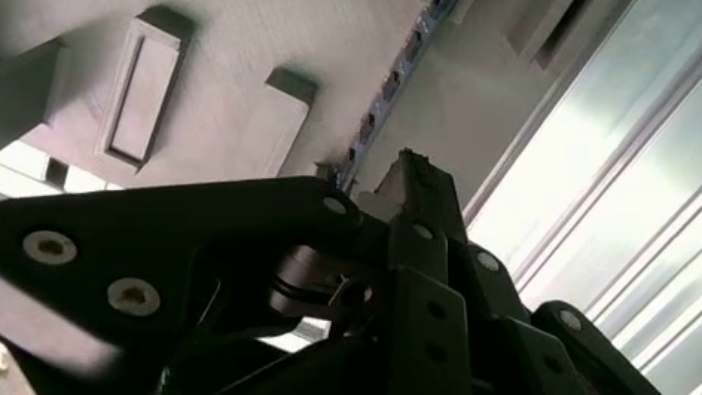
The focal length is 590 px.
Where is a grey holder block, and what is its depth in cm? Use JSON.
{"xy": [159, 33], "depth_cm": 19.3}
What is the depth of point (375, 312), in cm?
10.0
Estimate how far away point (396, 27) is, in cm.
20.1
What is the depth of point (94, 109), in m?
0.222
